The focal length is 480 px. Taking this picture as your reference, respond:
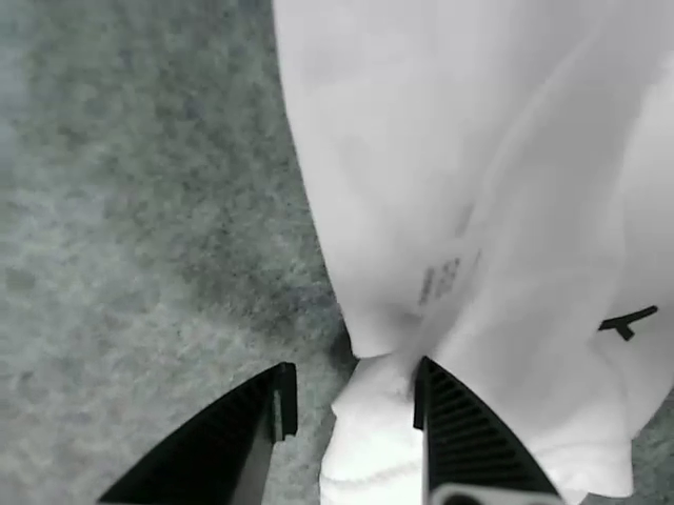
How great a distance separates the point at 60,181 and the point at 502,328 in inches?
4.72

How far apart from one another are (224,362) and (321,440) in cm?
4.4

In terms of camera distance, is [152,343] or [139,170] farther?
[152,343]

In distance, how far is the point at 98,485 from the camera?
16.2 centimetres

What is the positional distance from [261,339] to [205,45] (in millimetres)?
77

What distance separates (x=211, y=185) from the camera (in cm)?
11.0

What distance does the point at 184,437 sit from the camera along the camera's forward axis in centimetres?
8.9

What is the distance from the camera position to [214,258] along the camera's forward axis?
0.395 ft

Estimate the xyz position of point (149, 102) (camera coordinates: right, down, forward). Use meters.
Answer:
(-0.037, -0.030, 0.100)

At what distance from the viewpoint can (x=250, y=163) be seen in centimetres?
10.9

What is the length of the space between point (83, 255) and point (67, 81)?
41 mm

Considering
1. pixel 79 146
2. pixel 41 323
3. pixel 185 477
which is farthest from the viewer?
pixel 41 323

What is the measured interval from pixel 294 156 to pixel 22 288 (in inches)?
2.98

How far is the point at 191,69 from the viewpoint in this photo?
9.8cm

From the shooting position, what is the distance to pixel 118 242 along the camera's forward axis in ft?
0.379

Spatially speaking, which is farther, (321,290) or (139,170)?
(321,290)

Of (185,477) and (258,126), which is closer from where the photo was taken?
(185,477)

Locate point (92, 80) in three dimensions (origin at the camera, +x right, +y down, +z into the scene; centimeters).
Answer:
(-4.7, -3.4, 9.7)

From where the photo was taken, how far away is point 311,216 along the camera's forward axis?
4.59 inches

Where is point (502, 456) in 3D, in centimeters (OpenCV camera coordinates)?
(3.0, 3.6, 8.2)

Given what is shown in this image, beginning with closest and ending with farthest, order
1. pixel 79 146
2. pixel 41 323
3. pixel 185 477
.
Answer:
pixel 185 477 < pixel 79 146 < pixel 41 323

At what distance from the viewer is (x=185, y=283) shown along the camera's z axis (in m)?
0.123

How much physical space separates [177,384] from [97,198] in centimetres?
6.1
